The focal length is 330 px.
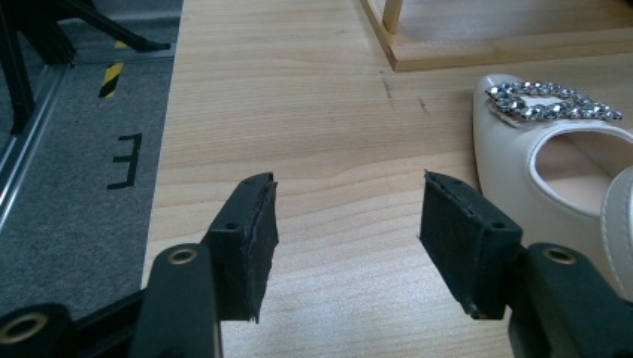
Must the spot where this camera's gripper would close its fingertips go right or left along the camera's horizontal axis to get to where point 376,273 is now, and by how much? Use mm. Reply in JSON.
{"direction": "right", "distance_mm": 19}

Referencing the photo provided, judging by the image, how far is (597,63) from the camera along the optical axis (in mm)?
253

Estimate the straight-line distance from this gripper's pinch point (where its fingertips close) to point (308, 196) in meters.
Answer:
0.063

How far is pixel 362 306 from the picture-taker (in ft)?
0.468

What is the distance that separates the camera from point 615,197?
0.103 m

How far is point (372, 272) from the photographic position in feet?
0.498

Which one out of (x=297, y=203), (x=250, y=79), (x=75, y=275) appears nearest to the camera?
(x=297, y=203)

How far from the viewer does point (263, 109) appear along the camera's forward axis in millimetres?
213

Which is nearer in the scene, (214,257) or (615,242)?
(214,257)

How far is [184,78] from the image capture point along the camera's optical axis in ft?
0.757

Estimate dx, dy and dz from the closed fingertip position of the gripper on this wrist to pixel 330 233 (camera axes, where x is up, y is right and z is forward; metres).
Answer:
(-0.020, -0.003, 0.049)

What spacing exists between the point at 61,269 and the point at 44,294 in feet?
0.205

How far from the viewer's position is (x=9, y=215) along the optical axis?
2.871 feet

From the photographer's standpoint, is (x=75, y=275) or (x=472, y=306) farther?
(x=75, y=275)

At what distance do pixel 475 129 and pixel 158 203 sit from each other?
17.9cm

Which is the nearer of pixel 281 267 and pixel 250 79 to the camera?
pixel 281 267

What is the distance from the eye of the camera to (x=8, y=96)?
109.7 cm

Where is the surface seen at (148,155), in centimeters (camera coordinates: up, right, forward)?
(7.2, -51.8, 99.3)

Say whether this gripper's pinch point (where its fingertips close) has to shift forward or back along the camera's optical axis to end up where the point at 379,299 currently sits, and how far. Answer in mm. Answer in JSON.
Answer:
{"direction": "forward", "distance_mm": 31}

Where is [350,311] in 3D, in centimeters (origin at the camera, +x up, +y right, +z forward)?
(-5.8, 1.5, 14.1)

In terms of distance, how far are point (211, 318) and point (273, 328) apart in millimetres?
94

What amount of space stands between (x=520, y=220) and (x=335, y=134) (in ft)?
0.354

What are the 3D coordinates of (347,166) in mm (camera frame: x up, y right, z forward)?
(7, 17, 187)

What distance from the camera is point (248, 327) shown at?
137 mm

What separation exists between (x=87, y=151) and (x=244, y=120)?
1.038m

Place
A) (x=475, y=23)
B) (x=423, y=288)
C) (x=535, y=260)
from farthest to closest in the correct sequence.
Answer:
1. (x=475, y=23)
2. (x=423, y=288)
3. (x=535, y=260)

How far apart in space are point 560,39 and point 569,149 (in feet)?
0.441
